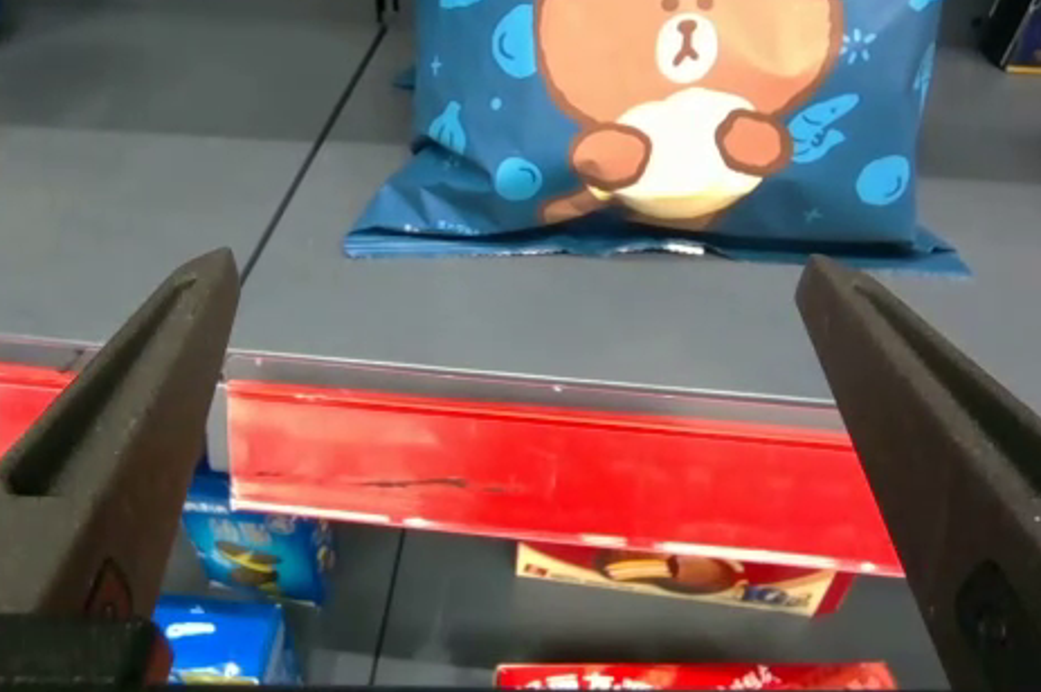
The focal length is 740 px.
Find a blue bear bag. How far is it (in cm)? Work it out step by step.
Pixel: (677, 61)
Edges: (417, 80), (929, 80)
Size in the image = 929 - 417 = 512 px
True size ≈ 15.4 cm
Distance from the camera = focal length * true size / size in the image = 740 * 15.4 / 512 = 22.3 cm
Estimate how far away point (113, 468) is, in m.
0.077
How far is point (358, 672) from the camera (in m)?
0.536
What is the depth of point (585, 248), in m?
0.249
